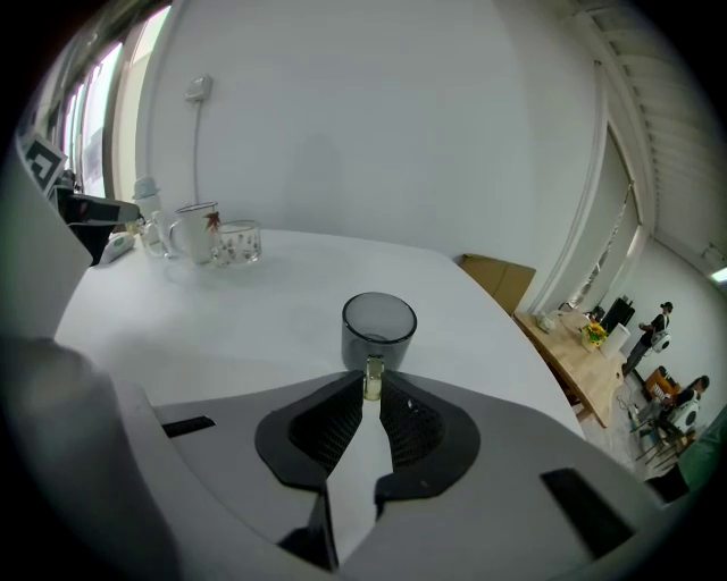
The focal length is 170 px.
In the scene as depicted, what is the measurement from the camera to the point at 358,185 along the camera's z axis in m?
0.492

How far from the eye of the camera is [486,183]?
50.7cm

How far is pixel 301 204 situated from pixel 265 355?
0.516 m

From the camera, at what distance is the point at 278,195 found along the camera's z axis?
1.567 feet

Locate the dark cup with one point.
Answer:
[378,327]

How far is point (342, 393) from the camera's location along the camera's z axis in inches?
3.18

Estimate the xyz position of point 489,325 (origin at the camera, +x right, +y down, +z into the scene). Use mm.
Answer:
(169, 51, 211)

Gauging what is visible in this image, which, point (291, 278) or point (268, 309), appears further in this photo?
point (291, 278)

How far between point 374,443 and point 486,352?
156mm

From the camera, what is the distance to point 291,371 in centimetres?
12.4

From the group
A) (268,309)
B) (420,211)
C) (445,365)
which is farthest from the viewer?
(420,211)

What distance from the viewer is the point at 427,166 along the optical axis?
473 millimetres

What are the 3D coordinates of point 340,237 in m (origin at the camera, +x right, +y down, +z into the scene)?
(-0.076, -0.134, 0.435)

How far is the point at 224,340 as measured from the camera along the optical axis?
0.432ft

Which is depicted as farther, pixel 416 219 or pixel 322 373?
pixel 416 219

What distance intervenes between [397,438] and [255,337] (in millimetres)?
147

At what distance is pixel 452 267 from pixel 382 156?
0.396 meters

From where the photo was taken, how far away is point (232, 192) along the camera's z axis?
17.50 inches
